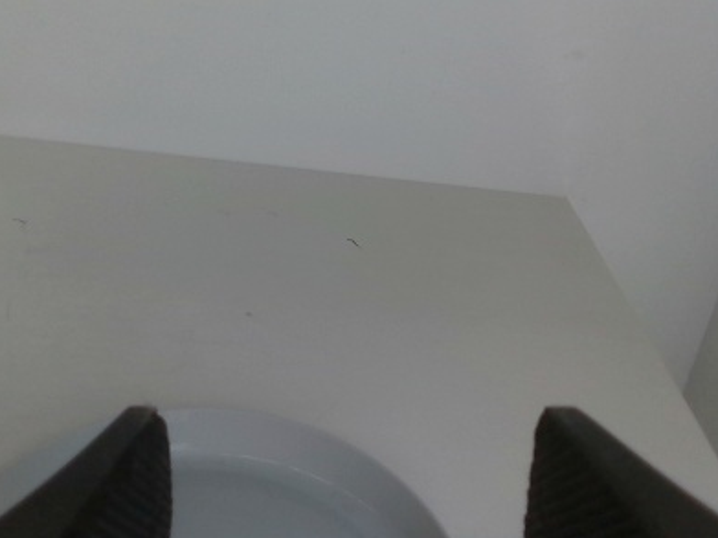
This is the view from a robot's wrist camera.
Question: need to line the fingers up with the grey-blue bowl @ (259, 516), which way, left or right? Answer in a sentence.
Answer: Relative to my fingers, the grey-blue bowl @ (259, 516) is on my left.

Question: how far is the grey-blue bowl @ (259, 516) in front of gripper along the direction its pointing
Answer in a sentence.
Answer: The approach-axis offset between the TCP and the grey-blue bowl @ (259, 516) is 165 mm.

